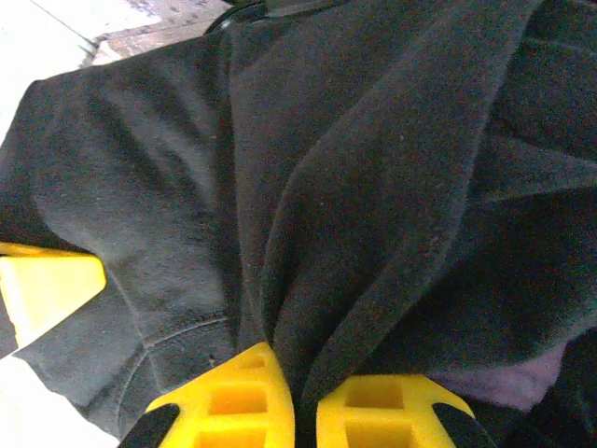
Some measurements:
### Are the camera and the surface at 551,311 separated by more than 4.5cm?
Yes

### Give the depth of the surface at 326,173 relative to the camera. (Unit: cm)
About 8.2cm

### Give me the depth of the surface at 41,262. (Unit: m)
About 0.139m

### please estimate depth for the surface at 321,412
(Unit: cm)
About 6.1cm

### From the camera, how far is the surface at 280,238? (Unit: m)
About 0.085m

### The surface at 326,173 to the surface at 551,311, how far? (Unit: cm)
About 5.4cm

